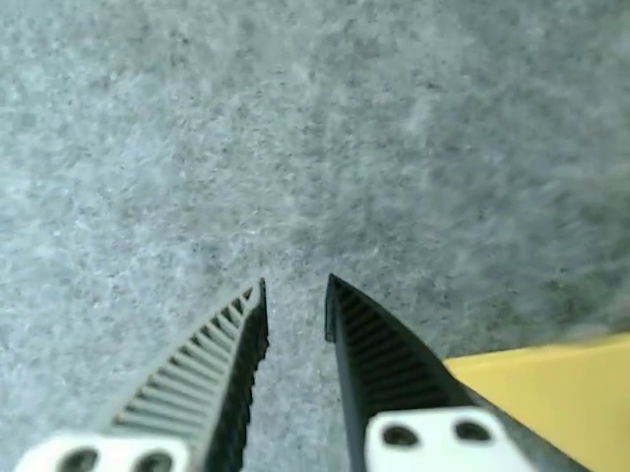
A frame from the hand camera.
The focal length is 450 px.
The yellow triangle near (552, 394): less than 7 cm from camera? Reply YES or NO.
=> NO
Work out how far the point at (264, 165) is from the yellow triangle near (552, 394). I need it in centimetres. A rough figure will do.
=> Somewhere around 10 cm.
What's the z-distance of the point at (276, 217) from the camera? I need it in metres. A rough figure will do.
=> Roughly 0.13 m.
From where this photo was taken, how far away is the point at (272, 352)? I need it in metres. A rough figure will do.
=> I'd estimate 0.14 m.
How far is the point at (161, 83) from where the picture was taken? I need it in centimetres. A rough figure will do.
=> Close to 13 cm.
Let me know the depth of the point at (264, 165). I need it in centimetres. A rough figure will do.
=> It's 13 cm away.
